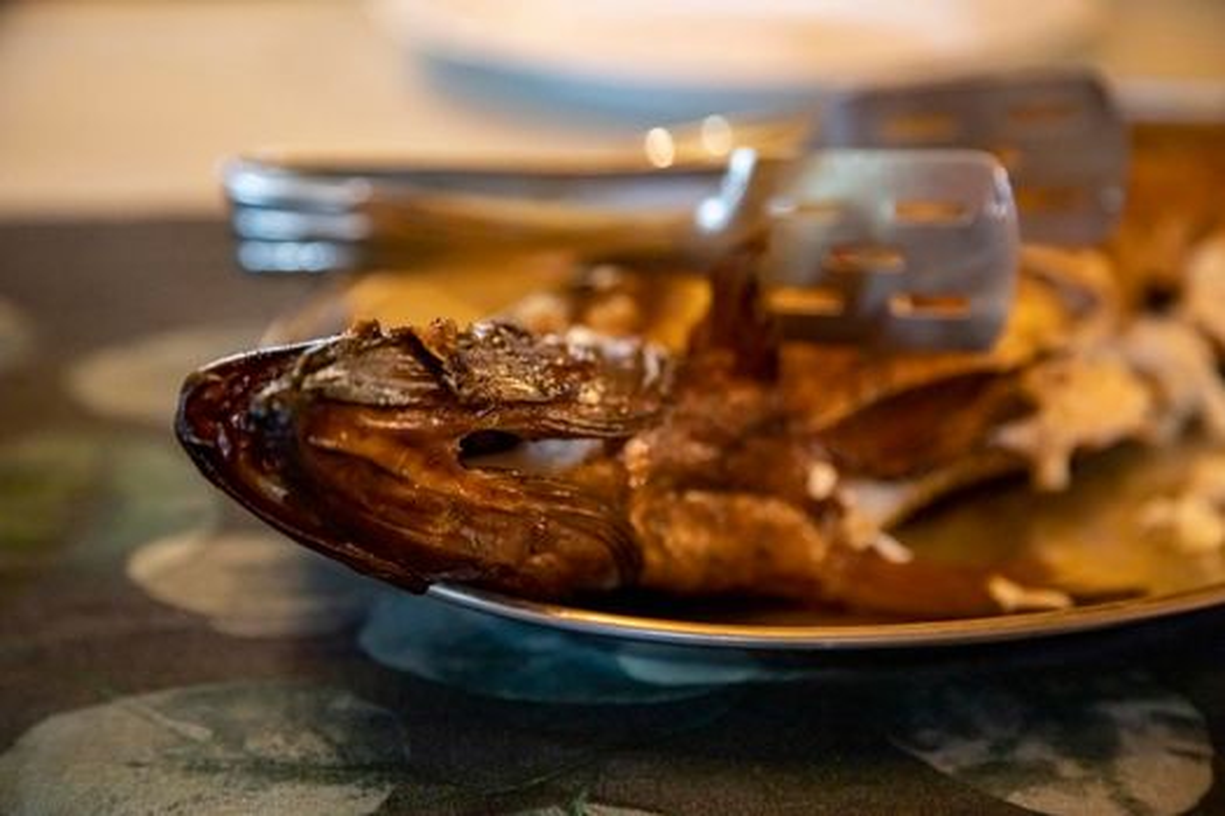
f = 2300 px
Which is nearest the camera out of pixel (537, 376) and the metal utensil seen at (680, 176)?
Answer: pixel (537, 376)
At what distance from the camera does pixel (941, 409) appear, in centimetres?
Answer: Looks like 48.5cm.
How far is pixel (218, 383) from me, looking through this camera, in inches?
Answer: The depth is 15.6in.
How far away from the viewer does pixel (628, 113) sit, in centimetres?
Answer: Approximately 70.0cm.
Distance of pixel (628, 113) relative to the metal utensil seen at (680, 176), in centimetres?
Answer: roughly 13.6cm
